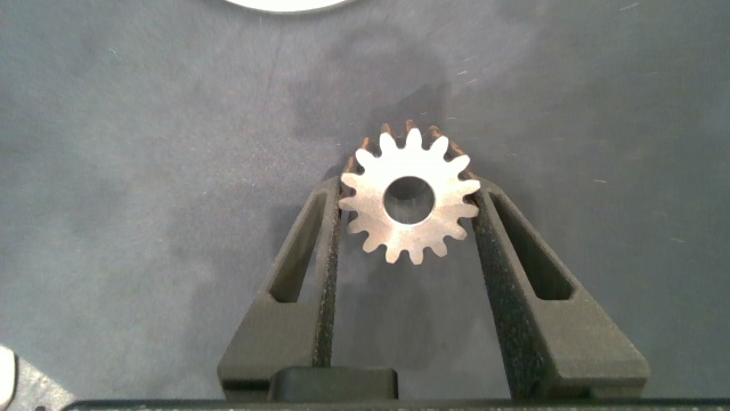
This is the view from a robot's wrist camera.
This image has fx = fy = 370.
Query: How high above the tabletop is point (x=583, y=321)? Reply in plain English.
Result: It's 8.9 centimetres up.
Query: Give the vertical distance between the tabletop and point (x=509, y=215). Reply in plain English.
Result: Its height is 5.6 centimetres.
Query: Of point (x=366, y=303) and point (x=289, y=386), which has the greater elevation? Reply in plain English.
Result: It's point (x=289, y=386).
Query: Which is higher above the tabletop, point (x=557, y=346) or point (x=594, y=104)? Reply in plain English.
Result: Point (x=557, y=346) is higher.
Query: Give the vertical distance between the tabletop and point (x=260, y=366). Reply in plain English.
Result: Its height is 10.0 centimetres.
